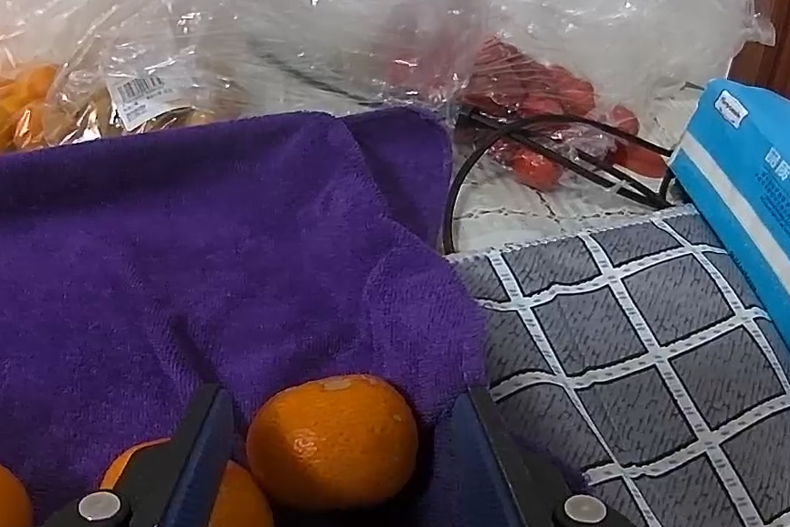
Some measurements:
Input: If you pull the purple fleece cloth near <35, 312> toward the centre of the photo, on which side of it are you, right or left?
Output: right
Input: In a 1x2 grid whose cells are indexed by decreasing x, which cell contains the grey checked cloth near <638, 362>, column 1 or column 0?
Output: column 0
